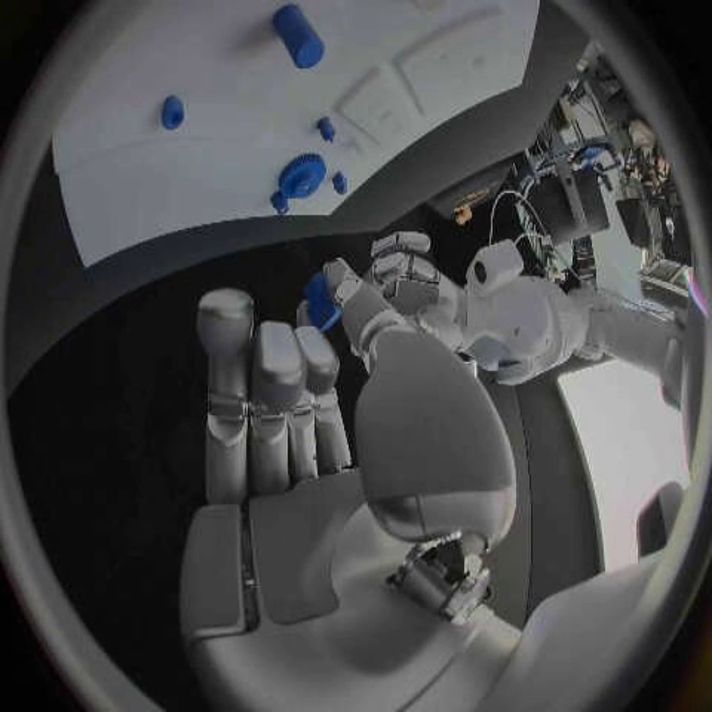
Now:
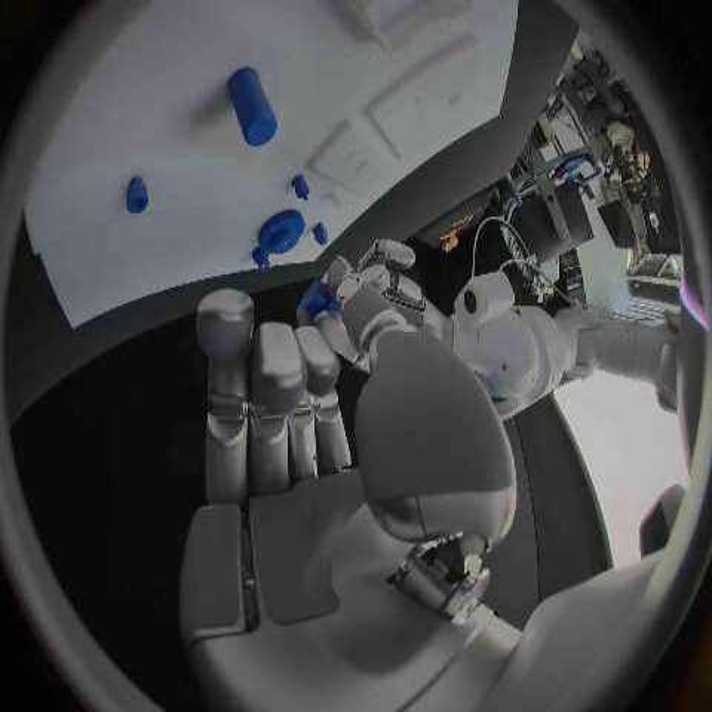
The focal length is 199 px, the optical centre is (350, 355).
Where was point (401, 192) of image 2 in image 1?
[421, 150]
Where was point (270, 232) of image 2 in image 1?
[292, 174]
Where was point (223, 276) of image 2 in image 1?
[239, 221]
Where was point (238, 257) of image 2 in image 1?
[257, 200]
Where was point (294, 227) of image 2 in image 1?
[316, 172]
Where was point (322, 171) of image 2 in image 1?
[348, 116]
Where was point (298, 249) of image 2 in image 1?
[318, 197]
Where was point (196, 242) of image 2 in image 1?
[218, 178]
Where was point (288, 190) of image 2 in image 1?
[313, 132]
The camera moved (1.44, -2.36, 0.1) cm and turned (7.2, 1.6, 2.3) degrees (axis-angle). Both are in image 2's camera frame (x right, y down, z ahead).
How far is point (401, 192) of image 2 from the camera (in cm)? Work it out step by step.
In image 1: (421, 150)
Lens distortion: too large to triangulate
Estimated depth ≈ 29.8 cm
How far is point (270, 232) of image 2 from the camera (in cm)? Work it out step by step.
In image 1: (292, 174)
Lens distortion: too large to triangulate
Estimated depth ≈ 19.6 cm
